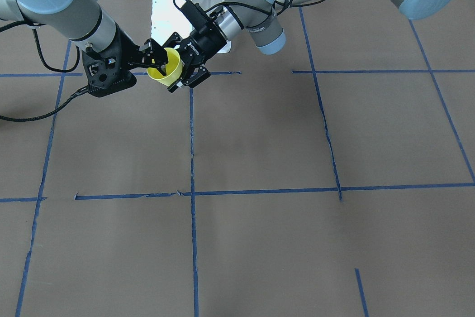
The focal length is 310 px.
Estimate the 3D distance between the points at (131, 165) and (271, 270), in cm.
45.4
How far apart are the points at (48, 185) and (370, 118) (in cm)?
94.8
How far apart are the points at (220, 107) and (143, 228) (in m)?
0.42
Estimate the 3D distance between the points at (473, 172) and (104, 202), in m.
1.03
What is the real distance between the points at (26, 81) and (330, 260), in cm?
101.3
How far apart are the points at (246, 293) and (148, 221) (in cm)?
29.8
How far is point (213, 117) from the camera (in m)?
0.93
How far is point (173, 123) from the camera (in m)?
0.92
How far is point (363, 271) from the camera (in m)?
0.77
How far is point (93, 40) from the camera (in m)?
0.50
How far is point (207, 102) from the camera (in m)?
0.96
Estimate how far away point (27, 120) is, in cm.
89.4
